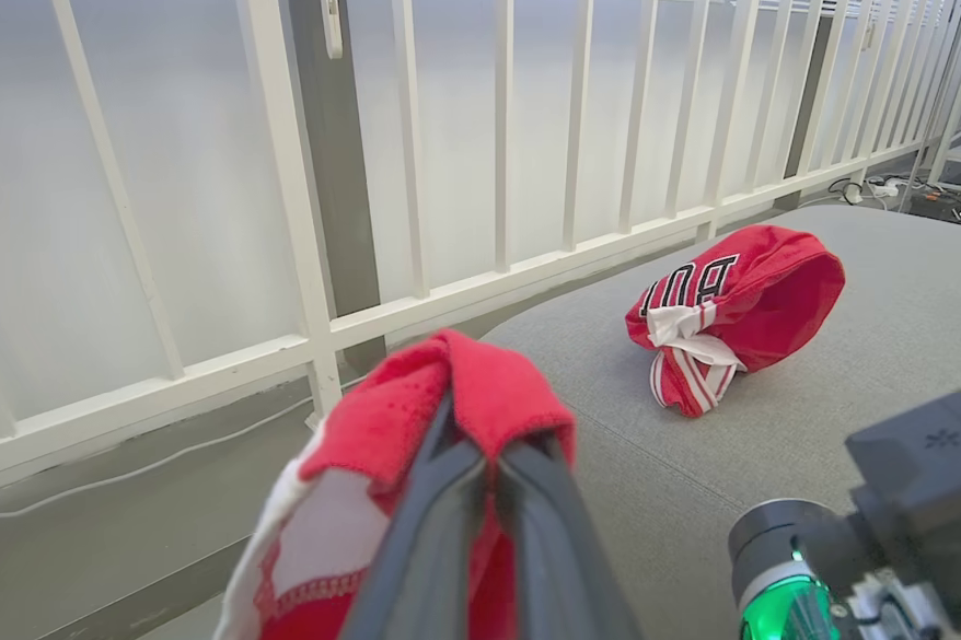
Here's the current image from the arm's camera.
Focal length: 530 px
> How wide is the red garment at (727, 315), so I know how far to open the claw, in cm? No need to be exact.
I'd estimate 17 centimetres.
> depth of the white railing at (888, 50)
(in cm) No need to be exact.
Close to 185 centimetres.
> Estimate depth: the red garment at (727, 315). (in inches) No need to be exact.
The red garment at (727, 315) sits about 19 inches away.
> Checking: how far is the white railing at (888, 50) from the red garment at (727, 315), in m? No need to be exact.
Straight line: 2.13 metres.
